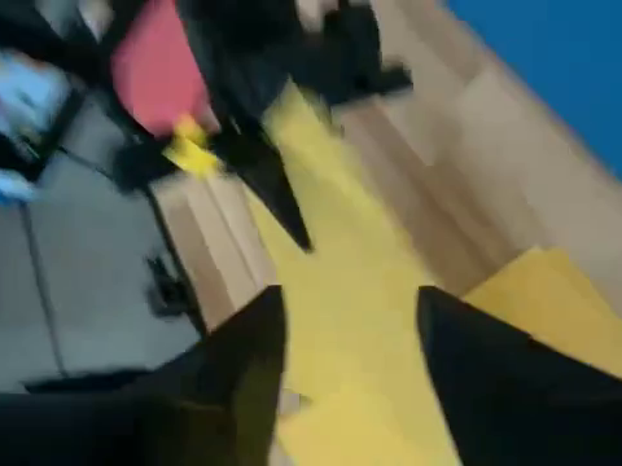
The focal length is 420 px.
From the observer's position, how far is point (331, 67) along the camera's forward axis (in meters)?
0.196

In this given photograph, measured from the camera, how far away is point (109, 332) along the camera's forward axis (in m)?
2.046

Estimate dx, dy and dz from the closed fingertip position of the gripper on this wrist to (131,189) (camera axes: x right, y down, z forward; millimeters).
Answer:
(-105, -41, 110)

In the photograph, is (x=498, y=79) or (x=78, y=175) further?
(x=78, y=175)

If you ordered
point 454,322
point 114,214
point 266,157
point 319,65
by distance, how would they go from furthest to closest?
point 114,214, point 266,157, point 319,65, point 454,322

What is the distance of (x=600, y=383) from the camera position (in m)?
0.060

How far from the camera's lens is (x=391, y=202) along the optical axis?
1.267 ft

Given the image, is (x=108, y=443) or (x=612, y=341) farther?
(x=612, y=341)

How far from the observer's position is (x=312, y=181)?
0.267 m

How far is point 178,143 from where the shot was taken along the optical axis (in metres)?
0.231

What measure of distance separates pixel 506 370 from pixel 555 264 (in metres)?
0.279

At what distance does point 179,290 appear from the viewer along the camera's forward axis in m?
0.519

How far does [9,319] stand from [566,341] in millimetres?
3250

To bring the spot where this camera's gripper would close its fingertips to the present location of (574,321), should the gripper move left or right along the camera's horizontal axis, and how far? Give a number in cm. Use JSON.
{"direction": "right", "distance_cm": 17.4}

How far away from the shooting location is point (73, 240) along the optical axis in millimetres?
2345

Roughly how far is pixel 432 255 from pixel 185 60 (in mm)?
447

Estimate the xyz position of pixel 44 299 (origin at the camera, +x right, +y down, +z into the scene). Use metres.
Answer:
(-1.552, 0.389, 2.482)

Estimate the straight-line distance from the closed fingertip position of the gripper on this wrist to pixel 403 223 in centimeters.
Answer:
27.9

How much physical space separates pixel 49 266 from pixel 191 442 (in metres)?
2.875

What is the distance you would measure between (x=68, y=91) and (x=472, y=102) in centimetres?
71.6

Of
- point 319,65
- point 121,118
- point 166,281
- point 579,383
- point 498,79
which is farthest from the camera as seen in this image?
point 121,118

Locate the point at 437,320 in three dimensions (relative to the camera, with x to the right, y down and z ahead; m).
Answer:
(0.028, 0.019, 0.092)

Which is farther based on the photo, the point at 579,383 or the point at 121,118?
the point at 121,118

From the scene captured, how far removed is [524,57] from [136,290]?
1.925 metres

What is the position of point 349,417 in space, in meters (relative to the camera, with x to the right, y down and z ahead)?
(0.036, 0.172, 0.391)

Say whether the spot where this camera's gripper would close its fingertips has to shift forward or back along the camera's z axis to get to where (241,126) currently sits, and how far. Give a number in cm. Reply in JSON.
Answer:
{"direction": "forward", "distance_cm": 13.0}

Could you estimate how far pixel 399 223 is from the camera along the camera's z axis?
0.380 meters
